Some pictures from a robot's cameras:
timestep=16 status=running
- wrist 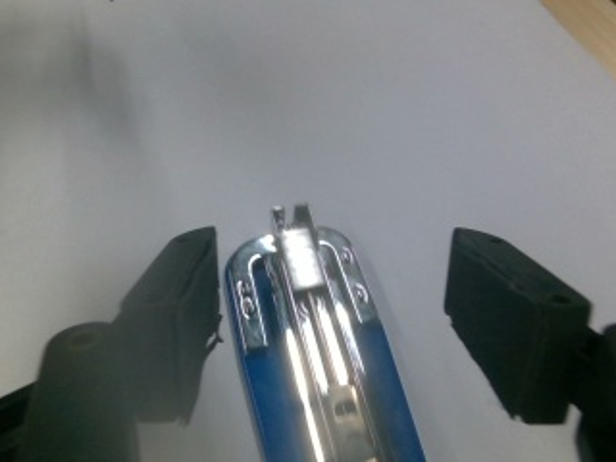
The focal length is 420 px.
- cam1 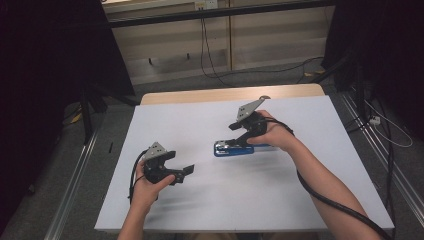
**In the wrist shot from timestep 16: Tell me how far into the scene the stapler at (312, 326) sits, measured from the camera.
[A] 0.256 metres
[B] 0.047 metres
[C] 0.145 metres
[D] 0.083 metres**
[C]

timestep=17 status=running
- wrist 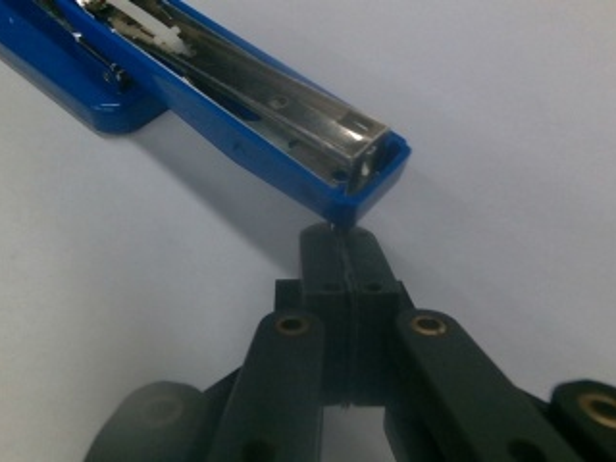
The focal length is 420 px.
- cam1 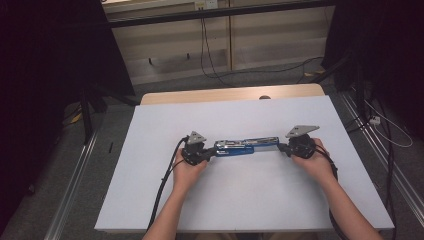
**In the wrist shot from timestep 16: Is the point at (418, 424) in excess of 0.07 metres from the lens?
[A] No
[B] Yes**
[B]

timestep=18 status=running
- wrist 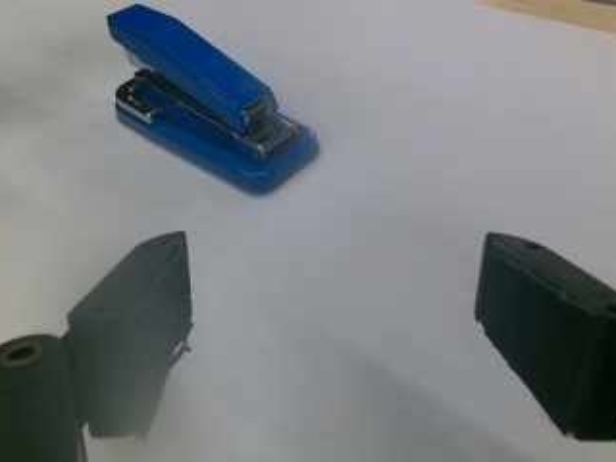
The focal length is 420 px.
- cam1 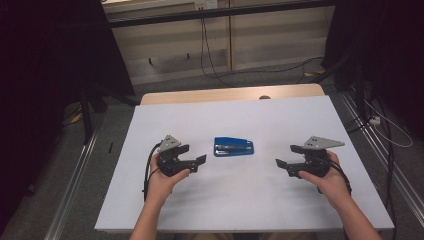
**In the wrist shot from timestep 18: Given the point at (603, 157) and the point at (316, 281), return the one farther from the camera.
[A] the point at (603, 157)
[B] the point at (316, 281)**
[A]

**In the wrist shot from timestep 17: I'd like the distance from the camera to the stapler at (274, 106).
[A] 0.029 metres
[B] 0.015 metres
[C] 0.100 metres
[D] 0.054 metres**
[C]

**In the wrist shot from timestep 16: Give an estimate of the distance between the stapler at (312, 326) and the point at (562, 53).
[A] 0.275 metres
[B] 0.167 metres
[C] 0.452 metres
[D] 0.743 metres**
[A]

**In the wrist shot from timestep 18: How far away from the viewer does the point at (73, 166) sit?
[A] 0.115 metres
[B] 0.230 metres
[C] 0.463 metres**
[B]

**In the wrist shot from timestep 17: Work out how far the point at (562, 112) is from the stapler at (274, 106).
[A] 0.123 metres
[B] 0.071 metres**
[A]

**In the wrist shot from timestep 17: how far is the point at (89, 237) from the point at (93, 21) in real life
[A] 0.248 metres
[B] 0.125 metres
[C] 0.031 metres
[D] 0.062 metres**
[D]

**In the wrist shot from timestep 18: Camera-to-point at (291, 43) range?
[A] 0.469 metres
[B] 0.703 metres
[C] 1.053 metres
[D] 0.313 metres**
[D]

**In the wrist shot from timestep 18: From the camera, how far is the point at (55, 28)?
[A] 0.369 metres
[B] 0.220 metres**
[A]

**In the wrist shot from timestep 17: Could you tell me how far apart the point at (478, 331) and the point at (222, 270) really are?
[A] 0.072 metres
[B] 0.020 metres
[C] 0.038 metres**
[A]

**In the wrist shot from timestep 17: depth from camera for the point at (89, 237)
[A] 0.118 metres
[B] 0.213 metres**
[A]

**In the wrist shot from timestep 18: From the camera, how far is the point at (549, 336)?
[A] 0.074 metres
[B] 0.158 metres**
[A]

